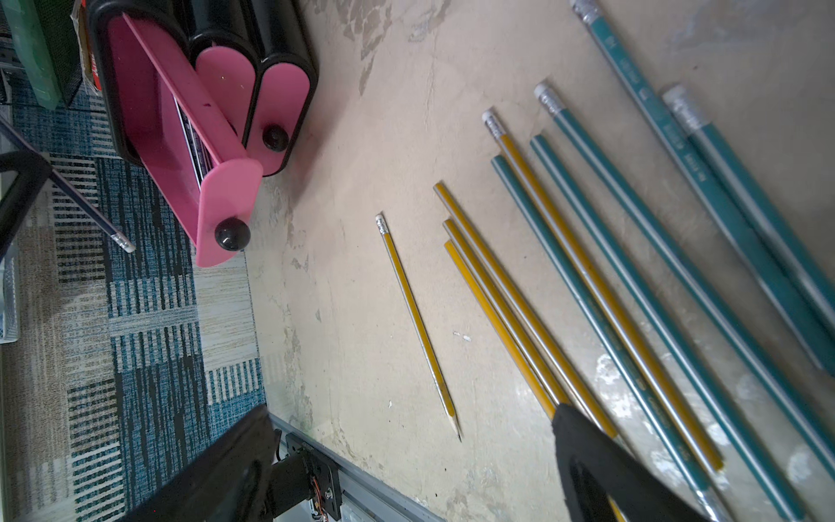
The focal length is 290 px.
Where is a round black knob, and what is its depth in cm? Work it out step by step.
Pixel: (233, 231)
Edge pixels: (220, 246), (244, 223)
Span in pixels = √((244 - 220)² + (246 - 223)²) = 33 px
Actual span ≈ 3.1 cm
Depth = focal length · actual span / span in pixels = 290 · 3.1 / 33 = 27.2 cm
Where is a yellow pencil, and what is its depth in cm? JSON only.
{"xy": [381, 220], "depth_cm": 27.2}
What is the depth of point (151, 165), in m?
0.354
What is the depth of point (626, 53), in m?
0.127
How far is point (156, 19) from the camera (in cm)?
24.9
